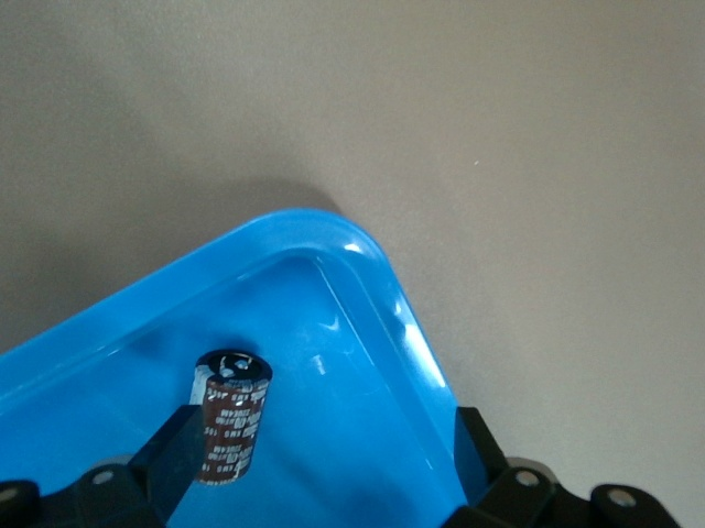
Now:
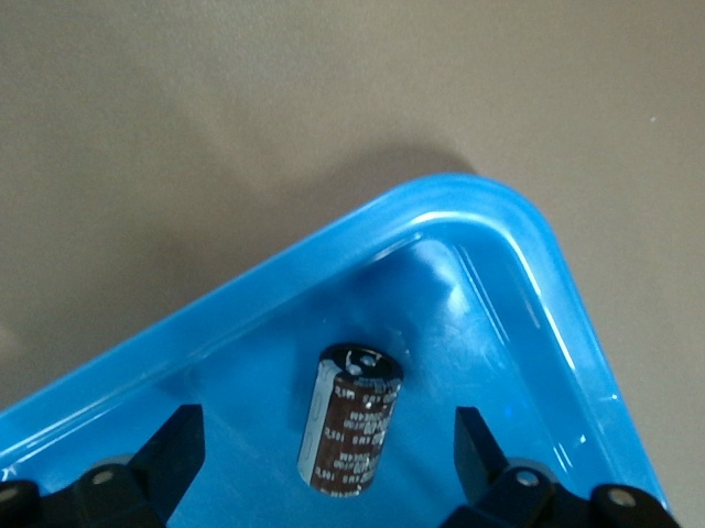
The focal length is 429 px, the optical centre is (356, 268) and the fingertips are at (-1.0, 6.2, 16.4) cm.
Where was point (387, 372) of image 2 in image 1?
[257, 373]
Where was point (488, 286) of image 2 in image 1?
[350, 304]
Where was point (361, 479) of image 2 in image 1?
[235, 467]
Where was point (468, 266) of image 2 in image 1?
[333, 286]
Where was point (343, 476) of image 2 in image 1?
[217, 467]
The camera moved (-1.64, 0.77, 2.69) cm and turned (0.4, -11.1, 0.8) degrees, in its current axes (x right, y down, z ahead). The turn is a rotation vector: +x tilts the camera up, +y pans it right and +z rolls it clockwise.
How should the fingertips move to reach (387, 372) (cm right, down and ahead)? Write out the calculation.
Same point in image 1: (257, 373)
Lens distortion: small
Corrected for the turn = (257, 373) rotated by (-0.4, 11.1, -0.8) degrees = (343, 374)
Parallax in x = 343 - 387 = -44 px
Pixels from centre = 343 - 356 = -13 px
Depth = (focal length * move right - pixels from centre * move ahead) / parallax = (429 * (-1.64) - (-13) * 2.69) / (-44) = (-703.56 - (-34.97)) / (-44) = -668.59 / (-44) = 15.2 cm
Right of the camera = (x - centre x) * depth / focal length = (387 - 356) * 15.2 / 429 = 1.1 cm
Down from the camera = (y - centre y) * depth / focal length = (372 - 268) * 15.2 / 429 = 3.7 cm
From the fingertips = (right, down, depth) - fingertips = (1.1, 3.7, 15.2) - (-1.0, 6.2, 16.4) = (2.1, -2.5, -1.2) cm
Between the fingers? no
